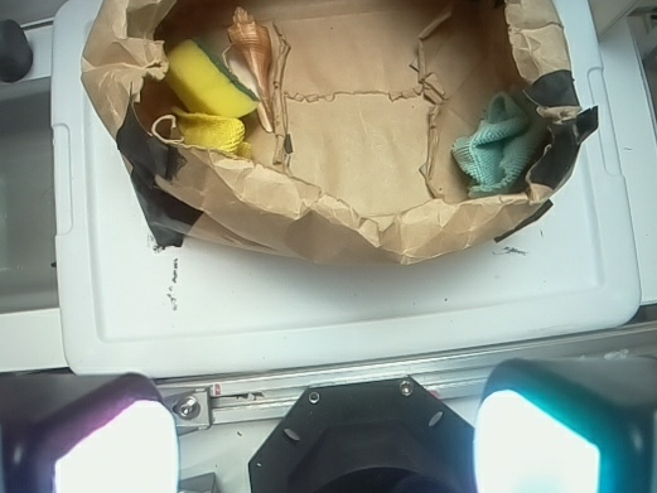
1. Need depth of the spot at 3,204 from the camera. Give it in centimeters. Leave out the unit.
31.8
2. How far is the spot at 505,313 from where the picture was taken? Give it in centimeters. Leave out the unit.
30.7
3. Depth of the white lid at 347,304 from the viewer? Give it in centimeters. Leave out the unit.
30.3
4. Report the depth value at the spot at 231,472. Give it in centimeters. Leave out the unit.
29.0
5. 20 cm: is the spot at 587,206 farther than that from the camera? (yes/no)
Yes
